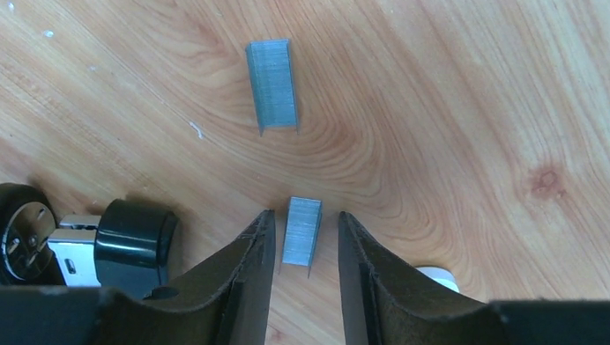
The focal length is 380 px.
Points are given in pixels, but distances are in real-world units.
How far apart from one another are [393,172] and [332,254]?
47 millimetres

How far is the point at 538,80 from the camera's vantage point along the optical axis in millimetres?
117

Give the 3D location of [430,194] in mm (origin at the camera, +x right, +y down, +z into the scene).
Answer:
(47, 8, 142)

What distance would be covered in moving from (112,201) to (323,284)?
3.71 inches

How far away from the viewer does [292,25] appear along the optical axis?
0.113 m

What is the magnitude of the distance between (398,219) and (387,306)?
8.8cm

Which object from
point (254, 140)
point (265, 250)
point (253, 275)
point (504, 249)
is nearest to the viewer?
point (253, 275)

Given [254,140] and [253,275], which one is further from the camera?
[254,140]

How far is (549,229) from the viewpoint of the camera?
0.147 meters

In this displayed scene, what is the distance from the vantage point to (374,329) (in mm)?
67

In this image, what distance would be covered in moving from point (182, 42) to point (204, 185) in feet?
0.174

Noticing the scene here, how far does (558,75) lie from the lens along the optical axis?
116 millimetres

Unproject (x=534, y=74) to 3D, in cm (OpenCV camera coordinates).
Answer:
(7.1, -3.0, 11.6)

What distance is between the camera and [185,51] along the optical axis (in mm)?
119

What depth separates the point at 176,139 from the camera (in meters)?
0.136

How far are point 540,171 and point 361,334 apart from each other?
0.316ft

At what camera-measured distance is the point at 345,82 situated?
4.76 inches

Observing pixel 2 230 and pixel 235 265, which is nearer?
pixel 235 265

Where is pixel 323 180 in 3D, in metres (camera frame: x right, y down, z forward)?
(0.007, 0.003, 0.141)

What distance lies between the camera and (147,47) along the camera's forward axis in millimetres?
119

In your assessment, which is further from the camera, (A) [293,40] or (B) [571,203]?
(B) [571,203]

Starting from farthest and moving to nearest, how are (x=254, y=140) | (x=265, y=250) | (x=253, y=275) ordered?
(x=254, y=140) → (x=265, y=250) → (x=253, y=275)

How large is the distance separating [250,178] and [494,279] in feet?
0.373
